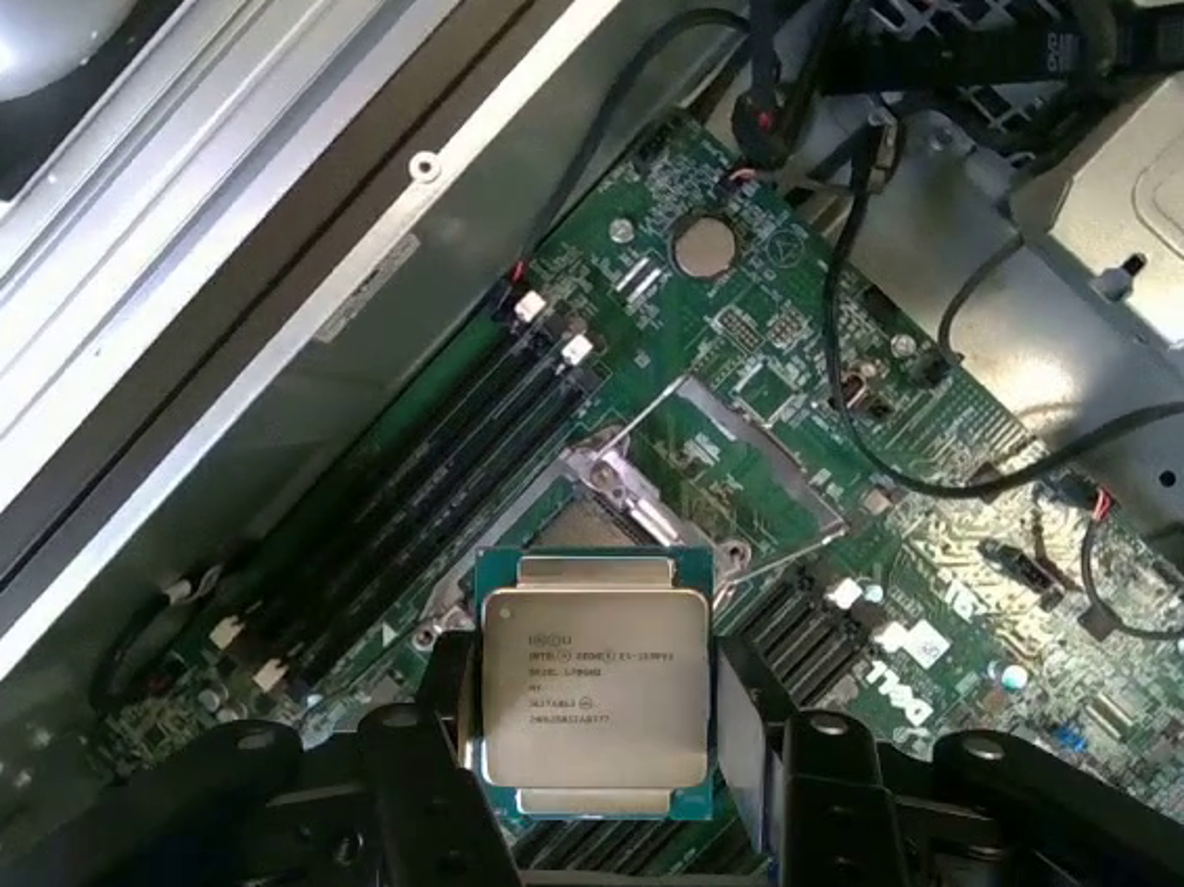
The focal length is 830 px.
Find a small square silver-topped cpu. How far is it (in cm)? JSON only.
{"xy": [597, 689], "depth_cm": 14.2}
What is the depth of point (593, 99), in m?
0.20
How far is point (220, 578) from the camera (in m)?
0.28
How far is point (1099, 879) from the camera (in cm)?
8.3
